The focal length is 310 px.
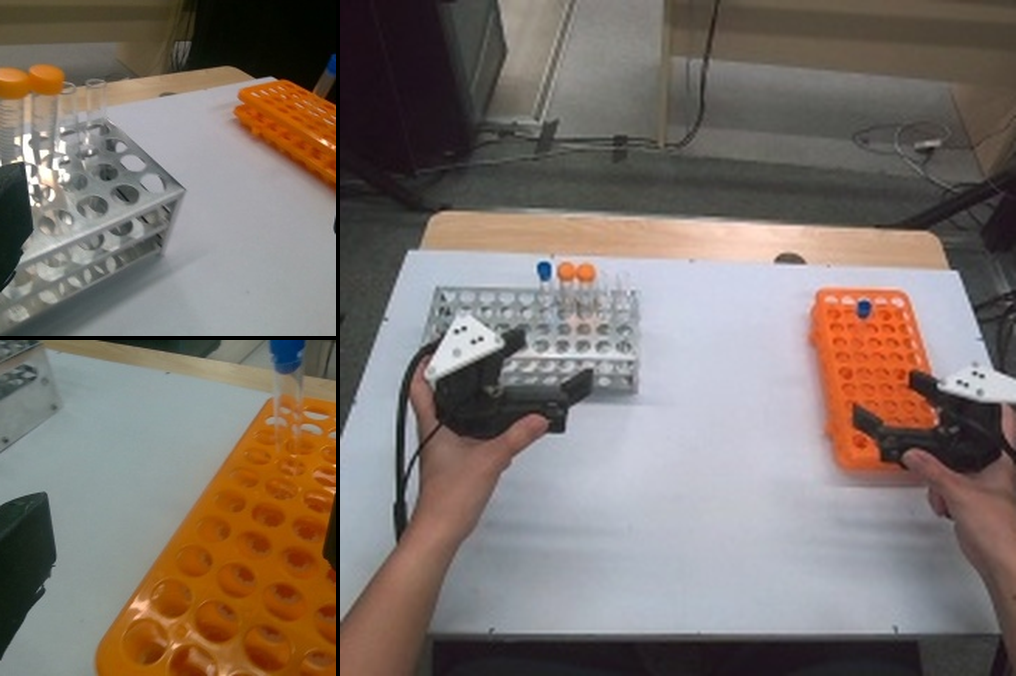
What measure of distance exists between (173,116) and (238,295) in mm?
262

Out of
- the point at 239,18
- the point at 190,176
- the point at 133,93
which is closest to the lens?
the point at 190,176

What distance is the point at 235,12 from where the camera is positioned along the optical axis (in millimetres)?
1376

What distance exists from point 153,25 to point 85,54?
721 millimetres

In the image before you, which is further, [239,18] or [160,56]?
[160,56]

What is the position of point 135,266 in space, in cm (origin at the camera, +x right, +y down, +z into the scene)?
(-2.6, 7.7, 24.1)

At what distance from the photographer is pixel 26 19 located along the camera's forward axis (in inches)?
52.81

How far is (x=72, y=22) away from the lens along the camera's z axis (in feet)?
4.839

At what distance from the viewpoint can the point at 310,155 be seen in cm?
39.2

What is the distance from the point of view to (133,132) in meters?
0.386

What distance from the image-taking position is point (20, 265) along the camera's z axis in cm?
14.6

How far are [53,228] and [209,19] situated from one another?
4.720 ft

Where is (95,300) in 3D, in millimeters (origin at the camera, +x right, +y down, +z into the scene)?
(-51, 92, 212)

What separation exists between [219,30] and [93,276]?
4.679 ft

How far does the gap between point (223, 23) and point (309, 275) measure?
4.449ft

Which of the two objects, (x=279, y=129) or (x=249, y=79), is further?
(x=249, y=79)

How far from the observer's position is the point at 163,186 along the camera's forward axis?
0.714 ft

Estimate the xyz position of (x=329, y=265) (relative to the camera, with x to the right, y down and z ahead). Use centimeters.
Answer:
(14.6, 8.8, 28.9)

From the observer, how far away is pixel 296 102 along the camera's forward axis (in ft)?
1.448

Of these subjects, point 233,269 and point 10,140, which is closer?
point 10,140

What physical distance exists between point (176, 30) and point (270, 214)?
1713mm

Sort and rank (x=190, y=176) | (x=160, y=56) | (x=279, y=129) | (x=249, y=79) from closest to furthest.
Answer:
(x=190, y=176) → (x=279, y=129) → (x=249, y=79) → (x=160, y=56)

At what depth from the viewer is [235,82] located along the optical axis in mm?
636
